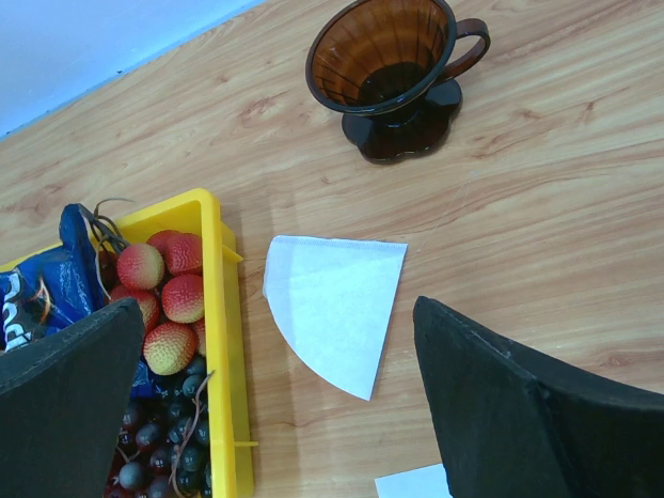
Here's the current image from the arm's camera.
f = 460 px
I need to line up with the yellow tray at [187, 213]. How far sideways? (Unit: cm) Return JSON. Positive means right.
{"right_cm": -7.1}

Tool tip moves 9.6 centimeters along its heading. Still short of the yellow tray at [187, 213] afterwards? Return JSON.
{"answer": true}

